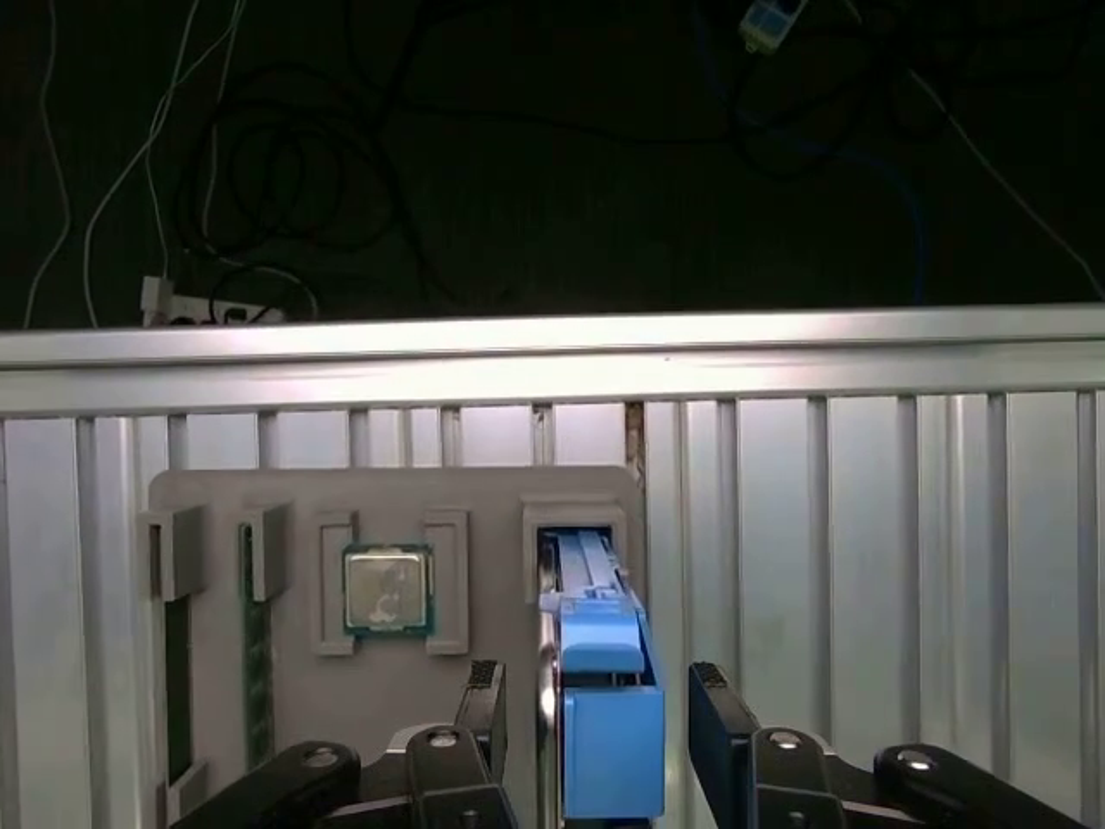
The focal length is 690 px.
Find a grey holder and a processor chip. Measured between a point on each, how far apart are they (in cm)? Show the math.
Grey holder: at (503, 493), depth: about 29.0 cm
Processor chip: at (389, 593), depth: about 27.7 cm
Offset across the image: about 6.0 cm
Depth offset = 29.0 - 27.7 = 1.3 cm
Straight-line distance = sqrt(offset across the image^2 + depth offset^2) = sqrt(6.0^2 + 1.3^2) = 6.1 cm
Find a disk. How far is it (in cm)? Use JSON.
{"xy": [608, 734], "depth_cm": 13.8}
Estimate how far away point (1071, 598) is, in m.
0.300
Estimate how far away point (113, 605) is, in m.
0.296
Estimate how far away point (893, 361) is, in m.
0.298
